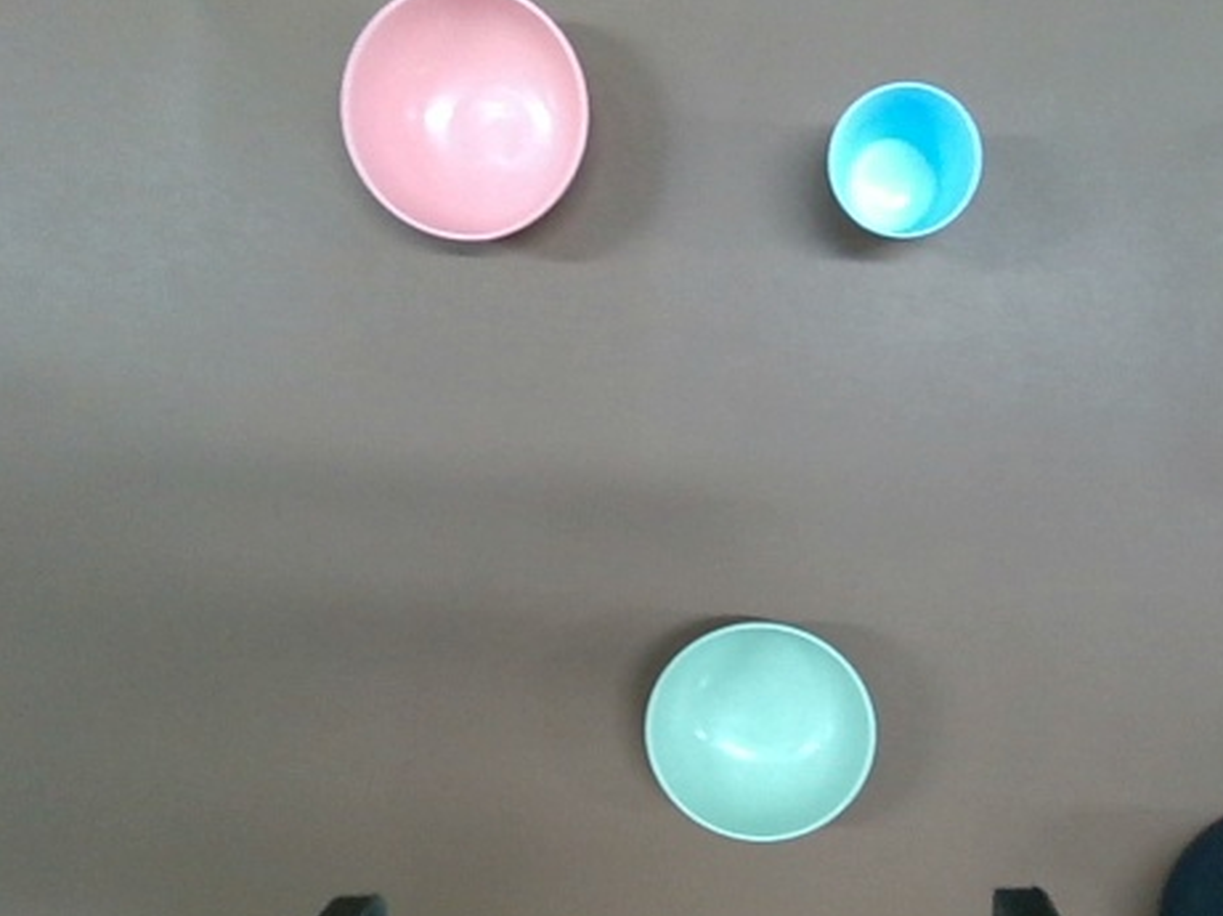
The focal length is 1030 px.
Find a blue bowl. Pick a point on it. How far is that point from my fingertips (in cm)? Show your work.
Where the fingertips would meet: at (694, 903), depth: about 16.4 cm
Blue bowl: at (905, 142), depth: about 58.3 cm
Forward = object depth - fingertip depth = 58.3 - 16.4 = 41.9 cm
Right of the fingertips: about 9.3 cm
Down from the fingertips: about -28.1 cm
Distance = sqrt(forward^2 + right^2 + down^2) = sqrt(41.9^2 + 9.3^2 + (-28.1)^2) = 51.3 cm
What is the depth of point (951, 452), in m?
0.626
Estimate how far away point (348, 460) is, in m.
0.644
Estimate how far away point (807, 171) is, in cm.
60.4
